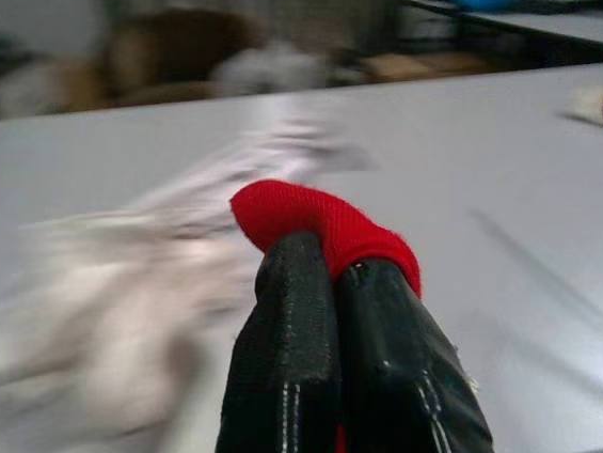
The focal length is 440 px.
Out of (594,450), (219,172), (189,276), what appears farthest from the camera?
(219,172)

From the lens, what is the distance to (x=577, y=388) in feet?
0.84

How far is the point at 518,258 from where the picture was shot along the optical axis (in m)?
0.36

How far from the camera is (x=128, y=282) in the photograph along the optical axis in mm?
272

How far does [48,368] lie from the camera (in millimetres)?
245

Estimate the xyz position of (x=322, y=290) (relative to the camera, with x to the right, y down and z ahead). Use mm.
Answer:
(3, 10, 68)

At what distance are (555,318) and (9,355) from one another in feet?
1.12

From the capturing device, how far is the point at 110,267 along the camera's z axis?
27.1 centimetres

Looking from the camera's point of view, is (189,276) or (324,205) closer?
(324,205)

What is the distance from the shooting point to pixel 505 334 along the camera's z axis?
0.958 ft

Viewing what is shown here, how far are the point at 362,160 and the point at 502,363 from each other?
0.31 meters

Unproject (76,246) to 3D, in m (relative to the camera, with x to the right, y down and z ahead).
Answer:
(-0.144, 0.013, 0.277)

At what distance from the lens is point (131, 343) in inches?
9.80

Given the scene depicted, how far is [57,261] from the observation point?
0.886 feet

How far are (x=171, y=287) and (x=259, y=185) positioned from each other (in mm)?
191

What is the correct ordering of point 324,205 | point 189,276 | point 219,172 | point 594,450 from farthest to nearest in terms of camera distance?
point 219,172 → point 189,276 → point 594,450 → point 324,205

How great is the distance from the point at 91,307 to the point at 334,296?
22.5 cm

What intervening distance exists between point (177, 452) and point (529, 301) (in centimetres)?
25.3

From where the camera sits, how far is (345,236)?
8.1cm

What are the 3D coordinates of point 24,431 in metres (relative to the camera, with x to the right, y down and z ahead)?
(-0.156, 0.115, 0.245)

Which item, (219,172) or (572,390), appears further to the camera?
(219,172)

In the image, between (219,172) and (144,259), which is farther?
(219,172)
